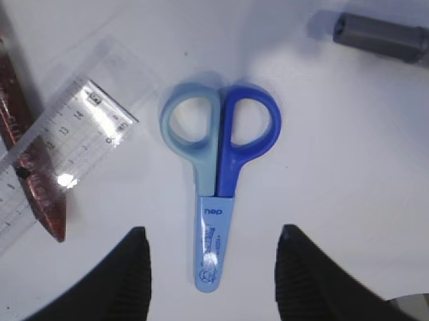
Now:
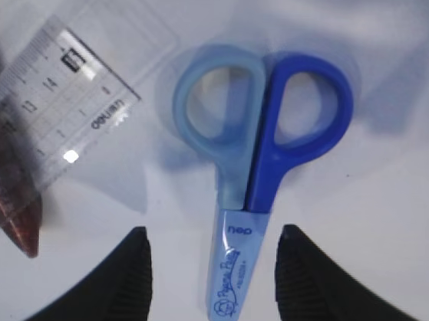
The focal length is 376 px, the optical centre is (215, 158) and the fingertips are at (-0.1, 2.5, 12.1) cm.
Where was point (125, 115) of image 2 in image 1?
[128, 133]
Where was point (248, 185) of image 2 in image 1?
[216, 178]
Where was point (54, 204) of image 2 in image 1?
[75, 201]
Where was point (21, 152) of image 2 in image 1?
[56, 162]
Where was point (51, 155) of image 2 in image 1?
[77, 163]
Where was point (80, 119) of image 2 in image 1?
[98, 137]
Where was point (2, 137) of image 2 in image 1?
[44, 152]
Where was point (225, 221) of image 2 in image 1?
[202, 205]
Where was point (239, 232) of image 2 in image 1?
[212, 213]
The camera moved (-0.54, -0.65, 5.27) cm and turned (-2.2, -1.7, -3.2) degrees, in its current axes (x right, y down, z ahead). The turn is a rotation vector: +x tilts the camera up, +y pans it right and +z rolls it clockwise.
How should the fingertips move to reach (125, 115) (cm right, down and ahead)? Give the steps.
Same point in image 1: (128, 133)
Lens distortion: small, but the point shifts too little to triangulate reliably
Depth ≈ 10.4 cm
Right of the camera = (x - centre x) * depth / focal length = (125 - 215) * 10.4 / 376 = -2.5 cm
Down from the camera = (y - centre y) * depth / focal length = (115 - 158) * 10.4 / 376 = -1.2 cm
Offset = (right, down, depth) - fingertips = (-2.5, -1.2, 10.4) - (-0.1, 2.5, 12.1) = (-2.4, -3.7, -1.7) cm
Would closing now pinch that exact spot? no
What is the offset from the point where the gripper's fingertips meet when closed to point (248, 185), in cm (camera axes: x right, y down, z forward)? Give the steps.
Same point in image 1: (216, 178)
Lens distortion: small
Without the rotation = (216, 178) rotated by (2.2, 1.7, 3.2) degrees = (226, 164)
Disparity in x = 226 - 248 = -22 px
Pixels from centre = 226 - 215 = 11 px
Depth = (focal length * move right - pixels from centre * move ahead) / disparity = (376 * (-0.54) - 11 * 5.27) / (-22) = (-203.04 - 57.97) / (-22) = -261.01 / (-22) = 11.9 cm
Right of the camera = (x - centre x) * depth / focal length = (248 - 215) * 11.9 / 376 = 1.0 cm
Down from the camera = (y - centre y) * depth / focal length = (185 - 158) * 11.9 / 376 = 0.9 cm
Offset = (right, down, depth) - fingertips = (1.0, 0.9, 11.9) - (-0.1, 2.5, 12.1) = (1.1, -1.6, -0.2) cm
Would closing now pinch that exact spot? maybe
